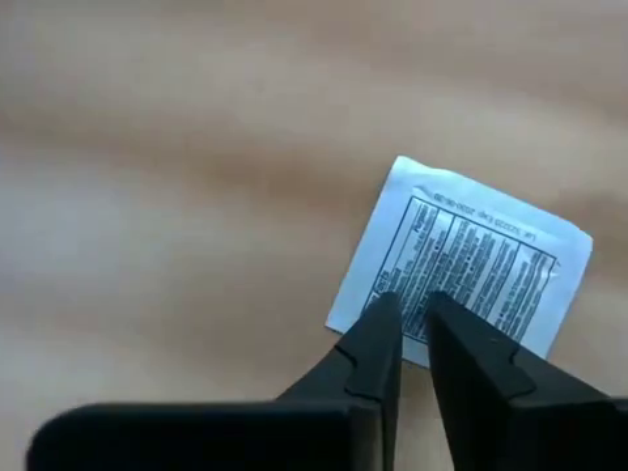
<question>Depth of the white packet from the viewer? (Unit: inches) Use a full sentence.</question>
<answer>The white packet appears at a camera distance of 4.1 inches.</answer>
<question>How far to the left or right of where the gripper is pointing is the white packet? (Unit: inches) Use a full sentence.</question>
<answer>The side offset from the fingertips to the white packet works out to 0.4 inches right.</answer>
